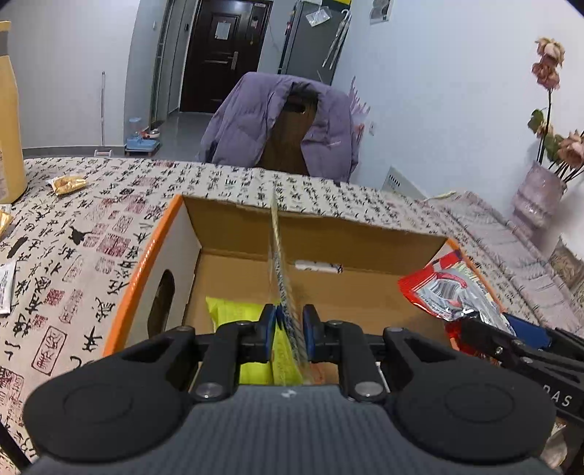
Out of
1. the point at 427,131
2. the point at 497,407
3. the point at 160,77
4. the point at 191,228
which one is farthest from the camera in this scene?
the point at 160,77

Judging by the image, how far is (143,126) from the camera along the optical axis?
256.5cm

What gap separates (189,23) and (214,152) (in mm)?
3845

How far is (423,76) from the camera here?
44.99 inches

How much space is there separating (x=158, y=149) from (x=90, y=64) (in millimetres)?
1192

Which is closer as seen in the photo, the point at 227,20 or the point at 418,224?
the point at 418,224

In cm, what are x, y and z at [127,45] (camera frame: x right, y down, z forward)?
(-142.5, -172.7, 158.8)

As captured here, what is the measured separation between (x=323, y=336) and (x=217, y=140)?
1028mm

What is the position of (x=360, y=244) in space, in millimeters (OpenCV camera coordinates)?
(81, 1, 308)

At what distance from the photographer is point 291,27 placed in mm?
2151

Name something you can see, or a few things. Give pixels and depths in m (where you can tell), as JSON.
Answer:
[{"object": "open cardboard box", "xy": [146, 263], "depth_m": 0.170}, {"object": "purple jacket", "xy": [248, 122], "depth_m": 0.941}, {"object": "yellow-green packet", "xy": [234, 314]}, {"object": "white sachet", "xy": [6, 289]}]

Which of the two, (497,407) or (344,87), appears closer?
(497,407)

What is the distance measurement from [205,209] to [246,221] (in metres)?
0.04

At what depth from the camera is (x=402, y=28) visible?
4.142ft

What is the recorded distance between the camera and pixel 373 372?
6.6 centimetres

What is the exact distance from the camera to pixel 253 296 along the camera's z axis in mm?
262

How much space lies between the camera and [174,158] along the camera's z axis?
230.9 centimetres

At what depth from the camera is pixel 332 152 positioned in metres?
1.03
